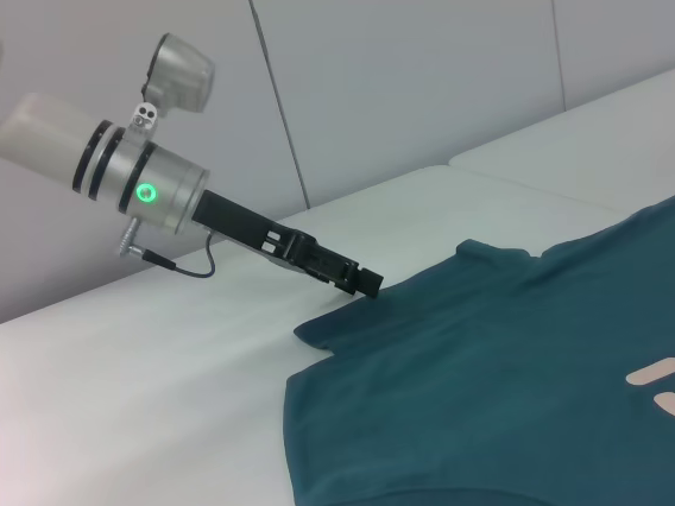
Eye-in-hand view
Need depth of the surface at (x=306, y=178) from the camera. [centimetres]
87.8 centimetres
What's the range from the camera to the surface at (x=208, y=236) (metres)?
0.842 metres
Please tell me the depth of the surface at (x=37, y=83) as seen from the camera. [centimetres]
74.2 centimetres
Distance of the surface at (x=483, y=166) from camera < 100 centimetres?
Yes
